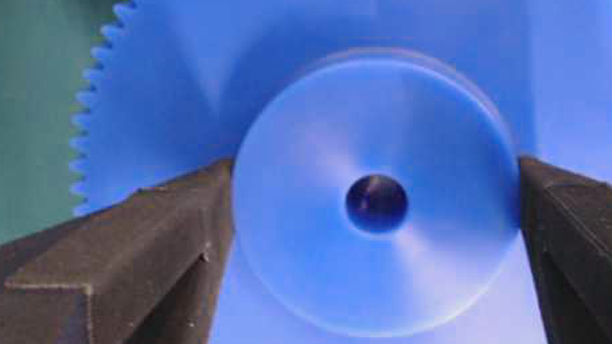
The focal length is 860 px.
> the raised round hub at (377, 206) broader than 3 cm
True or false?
True
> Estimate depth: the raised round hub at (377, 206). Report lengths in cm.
15.1
